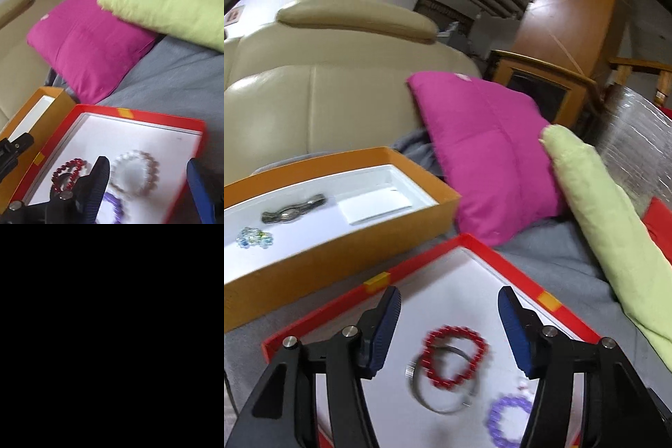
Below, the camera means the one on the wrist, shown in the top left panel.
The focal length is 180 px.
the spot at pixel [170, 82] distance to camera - 30.2 cm.
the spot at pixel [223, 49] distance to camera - 25.3 cm.
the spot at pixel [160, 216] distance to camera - 15.7 cm.
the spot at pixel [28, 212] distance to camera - 7.3 cm.
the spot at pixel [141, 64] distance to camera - 38.6 cm.
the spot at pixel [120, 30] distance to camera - 38.7 cm.
